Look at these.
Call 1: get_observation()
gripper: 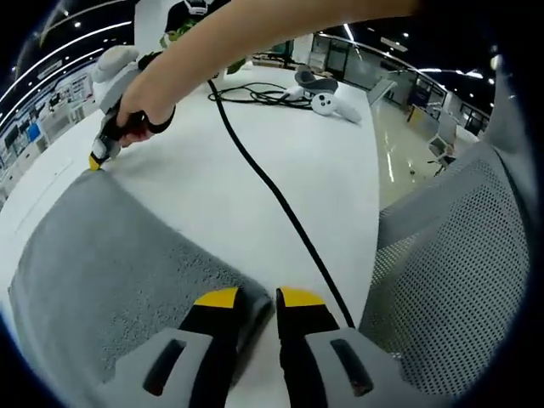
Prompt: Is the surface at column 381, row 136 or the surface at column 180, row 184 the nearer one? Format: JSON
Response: {"value": "surface at column 180, row 184"}

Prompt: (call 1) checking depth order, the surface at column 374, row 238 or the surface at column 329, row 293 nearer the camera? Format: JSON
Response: {"value": "surface at column 329, row 293"}

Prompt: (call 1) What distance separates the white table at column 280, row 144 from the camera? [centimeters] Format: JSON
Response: {"value_cm": 27.1}

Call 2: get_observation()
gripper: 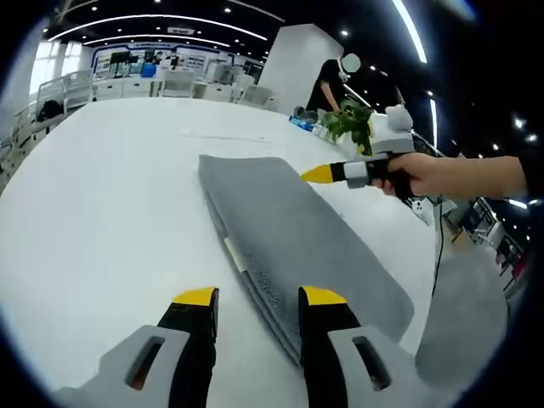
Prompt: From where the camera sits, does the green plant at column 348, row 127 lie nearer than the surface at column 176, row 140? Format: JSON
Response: {"value": false}

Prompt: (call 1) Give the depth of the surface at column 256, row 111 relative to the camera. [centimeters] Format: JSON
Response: {"value_cm": 36.5}

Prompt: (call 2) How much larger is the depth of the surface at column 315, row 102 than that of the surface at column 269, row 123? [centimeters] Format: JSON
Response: {"value_cm": 79.5}

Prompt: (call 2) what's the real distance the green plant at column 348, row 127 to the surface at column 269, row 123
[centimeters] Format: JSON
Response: {"value_cm": 36.7}

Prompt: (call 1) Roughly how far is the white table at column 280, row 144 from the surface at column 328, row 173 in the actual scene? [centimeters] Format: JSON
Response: {"value_cm": 8.9}

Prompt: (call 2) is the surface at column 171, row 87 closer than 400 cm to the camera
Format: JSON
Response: {"value": true}

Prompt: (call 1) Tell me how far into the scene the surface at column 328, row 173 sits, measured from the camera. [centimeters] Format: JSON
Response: {"value_cm": 23.4}

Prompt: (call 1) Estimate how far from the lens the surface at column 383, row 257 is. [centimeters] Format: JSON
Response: {"value_cm": 15.7}

